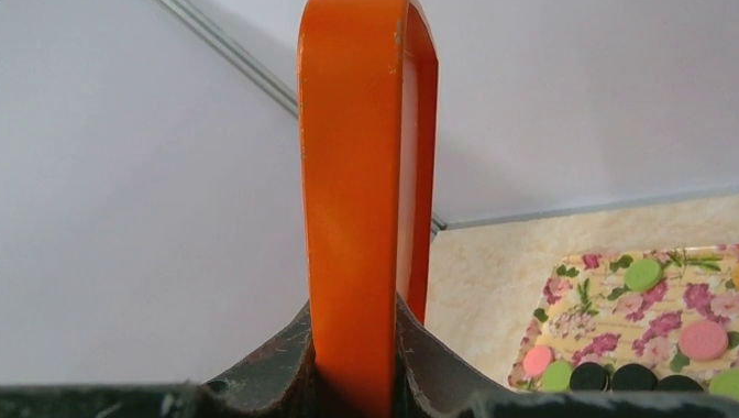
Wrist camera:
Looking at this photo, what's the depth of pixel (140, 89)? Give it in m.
Pixel (140, 89) sits about 0.89 m away.
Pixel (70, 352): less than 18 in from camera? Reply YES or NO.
NO
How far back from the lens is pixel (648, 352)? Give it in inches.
Maybe 20 in.
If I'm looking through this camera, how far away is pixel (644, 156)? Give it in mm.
Depth: 622 mm.
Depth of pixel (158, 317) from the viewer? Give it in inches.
34 in or so.
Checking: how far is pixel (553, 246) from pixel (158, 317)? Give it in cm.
approx 70 cm
